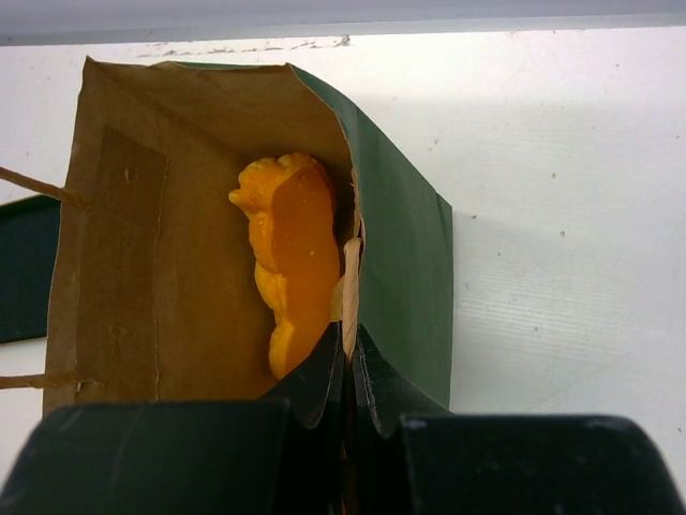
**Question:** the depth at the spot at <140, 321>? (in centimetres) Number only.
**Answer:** 20.6

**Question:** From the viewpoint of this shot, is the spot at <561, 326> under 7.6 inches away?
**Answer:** no

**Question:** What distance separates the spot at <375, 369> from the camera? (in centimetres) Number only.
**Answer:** 9.9

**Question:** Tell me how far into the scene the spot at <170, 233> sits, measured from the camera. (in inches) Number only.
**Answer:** 8.9

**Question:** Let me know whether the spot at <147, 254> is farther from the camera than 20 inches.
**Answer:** no

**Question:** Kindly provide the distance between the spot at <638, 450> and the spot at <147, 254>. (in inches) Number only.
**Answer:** 8.7

